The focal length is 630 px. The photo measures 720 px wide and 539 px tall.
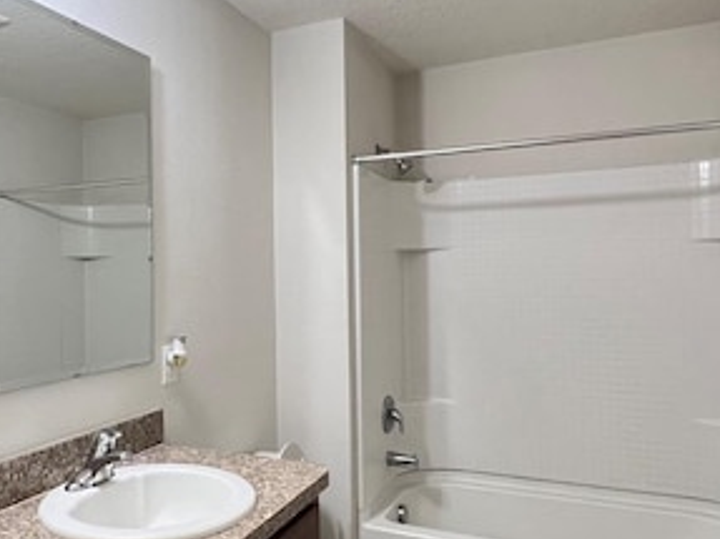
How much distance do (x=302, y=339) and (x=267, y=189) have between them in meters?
0.62

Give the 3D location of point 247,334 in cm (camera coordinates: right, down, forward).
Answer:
(-44, 24, 231)

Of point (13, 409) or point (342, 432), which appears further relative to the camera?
point (342, 432)

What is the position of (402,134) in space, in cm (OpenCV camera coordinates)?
(18, -68, 326)

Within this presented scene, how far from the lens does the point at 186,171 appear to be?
1943 millimetres

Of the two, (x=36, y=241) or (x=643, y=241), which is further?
(x=643, y=241)

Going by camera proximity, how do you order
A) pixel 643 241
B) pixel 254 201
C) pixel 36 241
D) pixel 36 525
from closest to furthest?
pixel 36 525 < pixel 36 241 < pixel 254 201 < pixel 643 241

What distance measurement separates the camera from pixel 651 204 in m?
2.92

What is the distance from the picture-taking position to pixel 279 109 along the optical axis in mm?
2554

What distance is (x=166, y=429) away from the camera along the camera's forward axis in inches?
72.3

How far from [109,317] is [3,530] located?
0.60 meters

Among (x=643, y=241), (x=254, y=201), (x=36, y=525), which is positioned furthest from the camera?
(x=643, y=241)

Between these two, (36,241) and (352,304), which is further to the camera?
(352,304)

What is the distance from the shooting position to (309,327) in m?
2.51

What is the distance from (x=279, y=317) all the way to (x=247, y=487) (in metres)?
1.19

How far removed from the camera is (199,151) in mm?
2016

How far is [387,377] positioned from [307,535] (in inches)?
54.1

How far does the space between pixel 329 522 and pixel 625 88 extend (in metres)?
2.25

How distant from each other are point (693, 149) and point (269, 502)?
2.45 m

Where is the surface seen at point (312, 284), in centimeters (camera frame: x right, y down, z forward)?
(-21, 6, 251)

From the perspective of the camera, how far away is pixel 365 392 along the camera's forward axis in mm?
2564

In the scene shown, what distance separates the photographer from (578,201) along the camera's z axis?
9.78 ft

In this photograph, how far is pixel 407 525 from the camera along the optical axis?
2.66m
